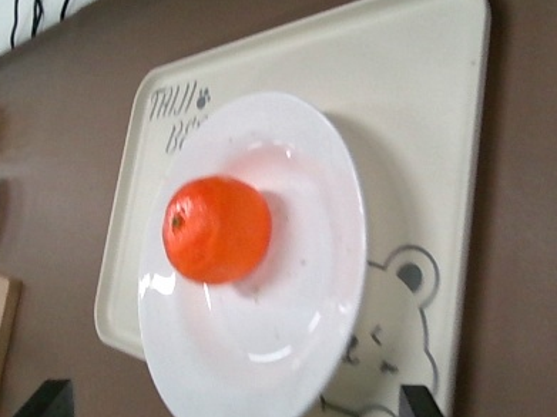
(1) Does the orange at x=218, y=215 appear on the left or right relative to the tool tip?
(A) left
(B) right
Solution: A
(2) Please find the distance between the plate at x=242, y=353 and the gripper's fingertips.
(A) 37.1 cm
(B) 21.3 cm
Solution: B
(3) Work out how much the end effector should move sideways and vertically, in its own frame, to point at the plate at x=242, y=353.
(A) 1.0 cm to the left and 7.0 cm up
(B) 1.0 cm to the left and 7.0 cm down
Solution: B
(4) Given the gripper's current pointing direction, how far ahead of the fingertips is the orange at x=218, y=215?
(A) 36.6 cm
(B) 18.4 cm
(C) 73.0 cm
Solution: B
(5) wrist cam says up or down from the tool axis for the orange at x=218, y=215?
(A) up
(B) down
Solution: A
